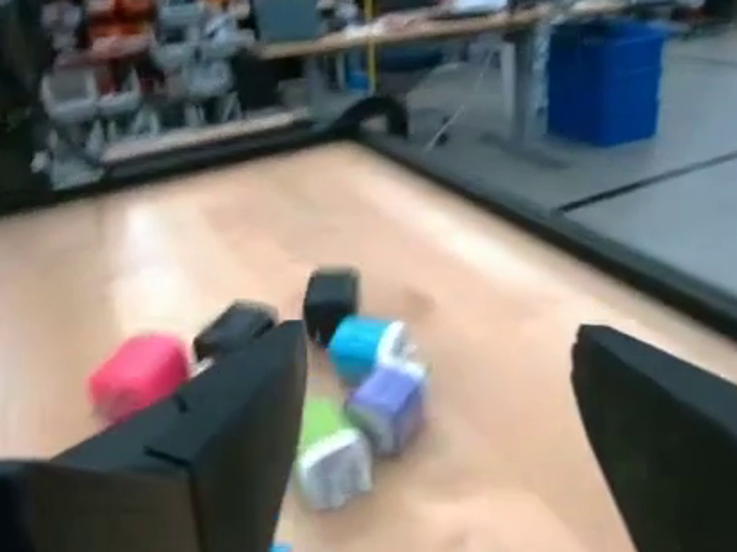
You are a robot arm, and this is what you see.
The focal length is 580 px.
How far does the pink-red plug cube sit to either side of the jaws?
left 5.1 inches

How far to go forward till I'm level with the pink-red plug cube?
about 5.9 inches

